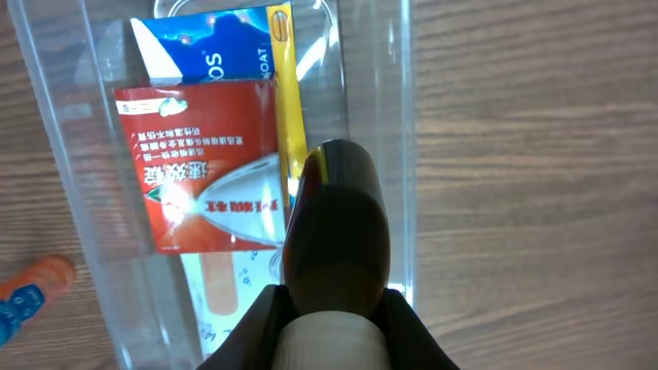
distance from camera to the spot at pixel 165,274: 0.24 m
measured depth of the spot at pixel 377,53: 0.21 m
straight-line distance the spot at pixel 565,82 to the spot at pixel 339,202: 0.22 m
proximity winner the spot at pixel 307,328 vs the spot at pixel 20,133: The spot at pixel 307,328
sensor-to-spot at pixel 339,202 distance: 0.11 m
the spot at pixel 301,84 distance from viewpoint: 0.21 m
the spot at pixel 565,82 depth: 0.23 m
